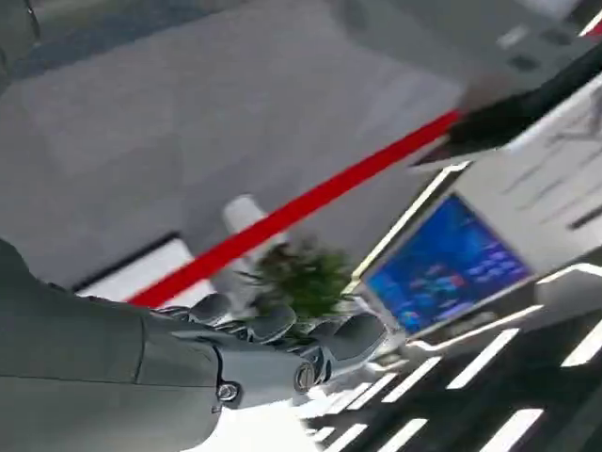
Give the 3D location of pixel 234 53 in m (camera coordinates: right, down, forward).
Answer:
(-0.274, -0.706, 1.645)

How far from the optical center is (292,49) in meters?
1.880

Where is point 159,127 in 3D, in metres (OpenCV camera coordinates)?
(-0.602, -0.417, 1.677)

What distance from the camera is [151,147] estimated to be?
5.724 feet

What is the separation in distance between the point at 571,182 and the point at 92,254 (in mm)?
5085

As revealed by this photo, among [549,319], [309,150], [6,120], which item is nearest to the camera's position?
[6,120]

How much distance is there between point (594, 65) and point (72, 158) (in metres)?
1.575

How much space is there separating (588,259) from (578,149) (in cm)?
133.0

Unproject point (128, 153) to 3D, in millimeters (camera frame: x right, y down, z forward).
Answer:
(-737, -311, 1673)

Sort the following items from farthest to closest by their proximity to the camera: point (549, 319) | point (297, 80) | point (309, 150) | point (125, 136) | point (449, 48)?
point (549, 319) > point (309, 150) > point (297, 80) > point (125, 136) > point (449, 48)

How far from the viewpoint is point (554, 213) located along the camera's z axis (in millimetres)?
5195

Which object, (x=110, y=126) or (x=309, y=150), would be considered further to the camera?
(x=309, y=150)

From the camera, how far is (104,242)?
6.797 feet

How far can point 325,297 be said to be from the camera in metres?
2.533

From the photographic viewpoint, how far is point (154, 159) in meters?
1.820

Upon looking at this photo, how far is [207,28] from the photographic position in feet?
4.764

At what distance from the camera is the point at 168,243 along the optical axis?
8.372 feet

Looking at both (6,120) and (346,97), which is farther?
(346,97)

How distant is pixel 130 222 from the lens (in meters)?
2.088

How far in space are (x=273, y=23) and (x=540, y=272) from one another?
5292mm

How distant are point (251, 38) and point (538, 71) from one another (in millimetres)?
1146

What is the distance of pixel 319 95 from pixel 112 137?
127.8 cm

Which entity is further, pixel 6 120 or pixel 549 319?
pixel 549 319
